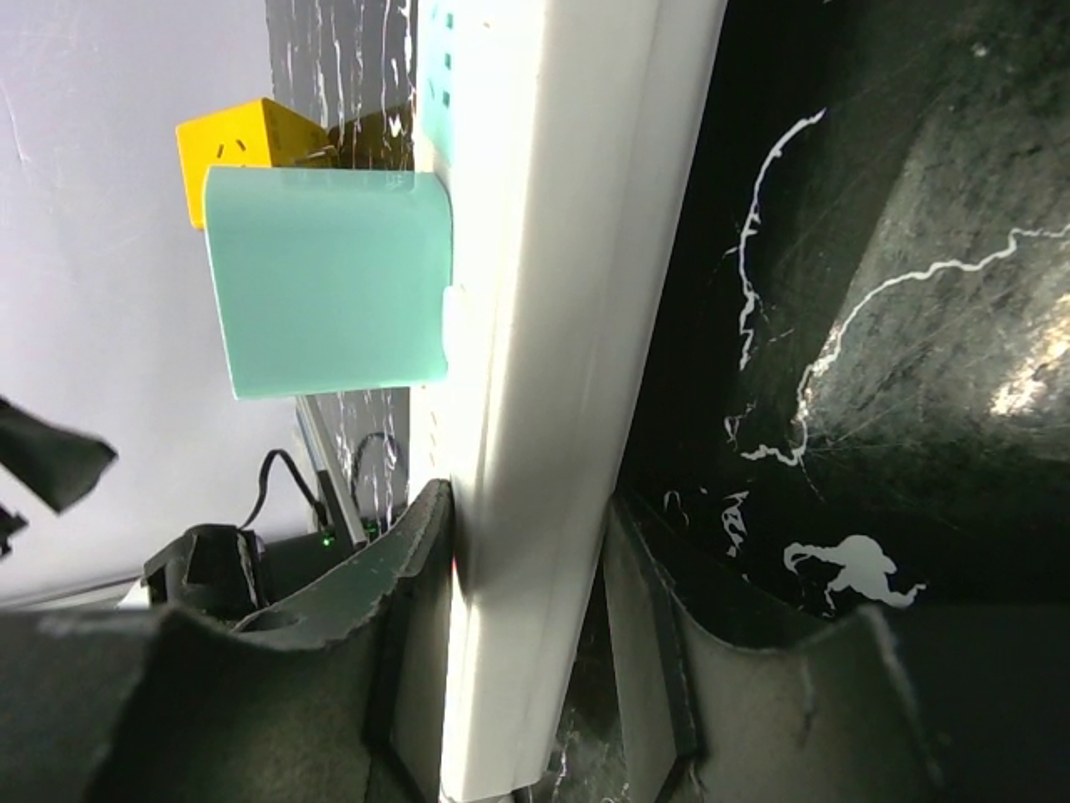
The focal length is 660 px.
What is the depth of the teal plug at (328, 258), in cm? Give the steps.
Actual span ≈ 4.3 cm
Edges: (328, 169), (328, 392)
Span in the image = 392 - 169 = 223 px
Depth = focal length · actual span / span in the image = 660 · 4.3 / 223 = 12.7 cm
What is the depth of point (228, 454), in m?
0.83
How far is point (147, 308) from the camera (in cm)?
69.6
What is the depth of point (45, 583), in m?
0.81
